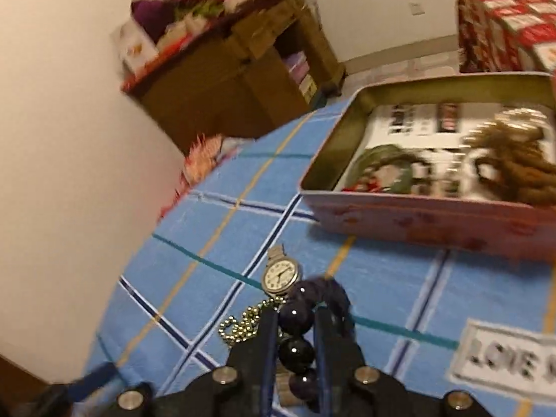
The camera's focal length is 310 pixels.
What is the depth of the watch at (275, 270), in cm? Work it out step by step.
True size: about 3.2 cm
Edges: (261, 283), (291, 258)
Size in the image = sqrt((291 - 261)^2 + (283 - 258)^2) = 39 px
Distance from the camera = focal length * true size / size in the image = 310 * 3.2 / 39 = 25.4 cm
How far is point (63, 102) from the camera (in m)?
0.90
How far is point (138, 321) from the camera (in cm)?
30.3
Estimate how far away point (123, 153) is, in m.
1.17
